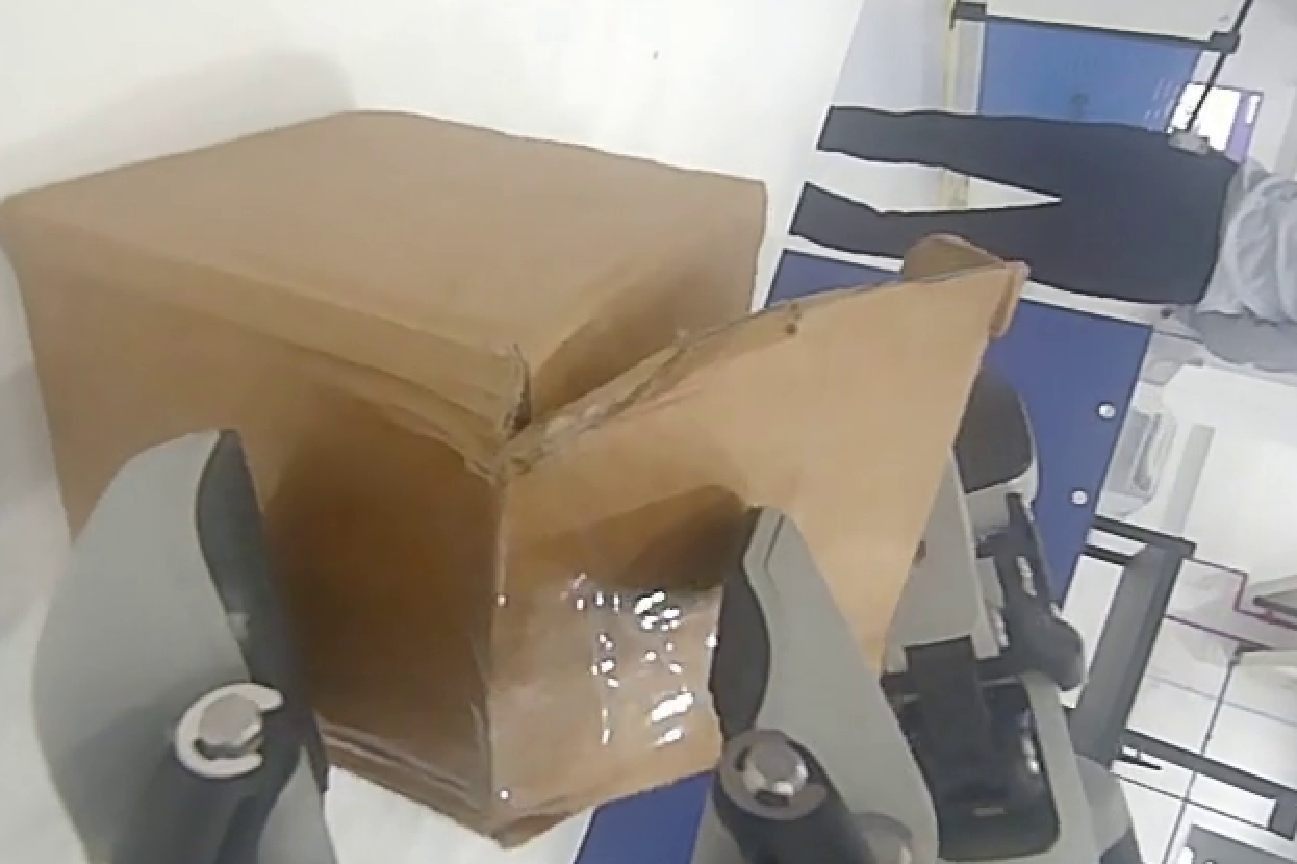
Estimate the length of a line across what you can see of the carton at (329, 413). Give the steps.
Actual size ≈ 13.9 cm
Endpoints: (24, 312), (895, 601)
Size in pixels = √((895 - 24)² + (601 - 312)²) = 918 px
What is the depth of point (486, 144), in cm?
15.9
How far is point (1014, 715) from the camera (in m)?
0.192
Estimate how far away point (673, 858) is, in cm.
53.6
